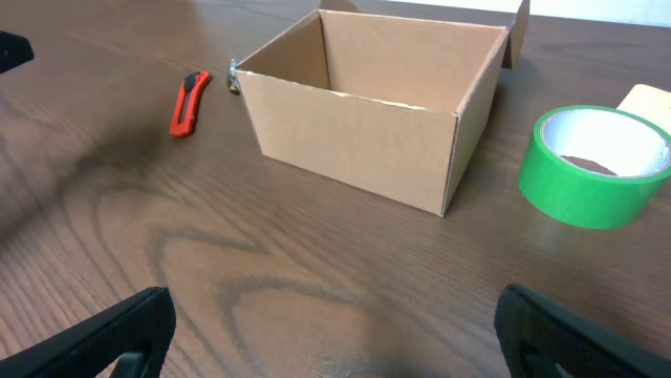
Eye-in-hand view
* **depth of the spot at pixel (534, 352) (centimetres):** 8.0
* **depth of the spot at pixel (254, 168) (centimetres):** 34.5
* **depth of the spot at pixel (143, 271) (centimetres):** 27.5
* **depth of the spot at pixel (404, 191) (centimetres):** 27.7
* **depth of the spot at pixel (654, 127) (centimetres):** 24.6
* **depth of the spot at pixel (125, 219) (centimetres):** 31.8
